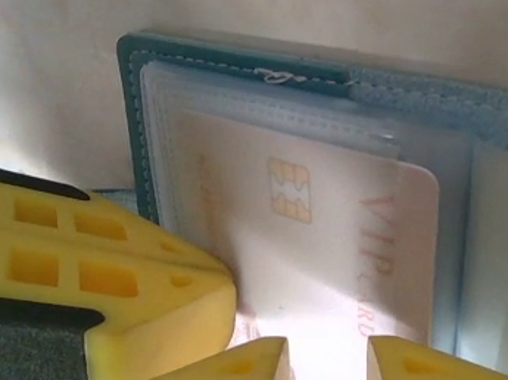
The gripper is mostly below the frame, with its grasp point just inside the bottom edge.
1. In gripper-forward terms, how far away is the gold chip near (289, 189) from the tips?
approximately 24 mm
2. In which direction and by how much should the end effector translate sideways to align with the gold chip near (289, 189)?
left by 7 mm
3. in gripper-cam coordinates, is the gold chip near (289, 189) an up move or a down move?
up
